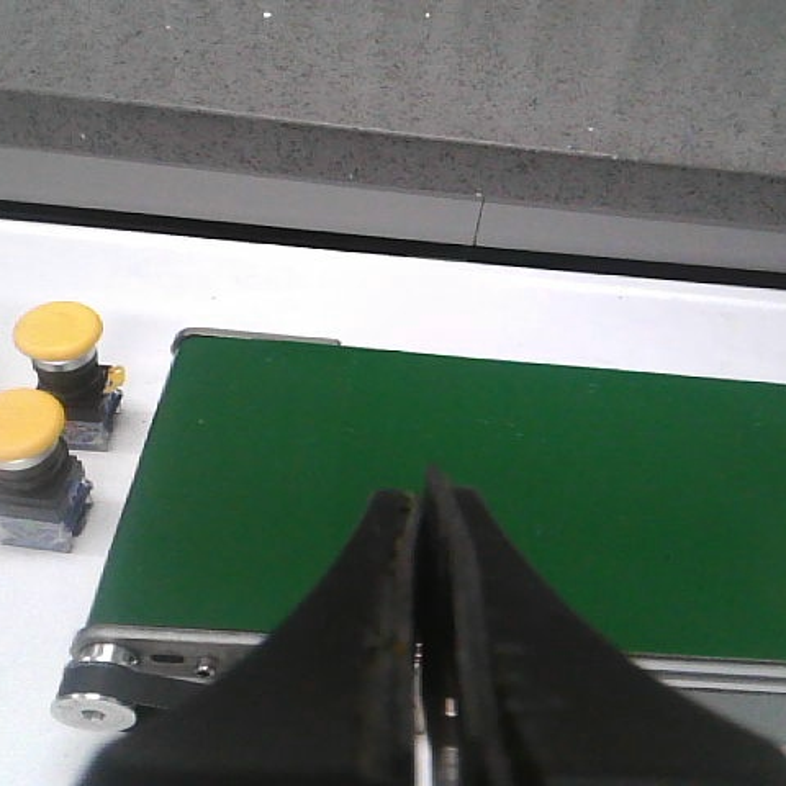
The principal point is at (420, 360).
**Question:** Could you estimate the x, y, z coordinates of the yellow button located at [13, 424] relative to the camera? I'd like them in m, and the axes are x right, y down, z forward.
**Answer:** (-0.166, 0.027, 0.333)

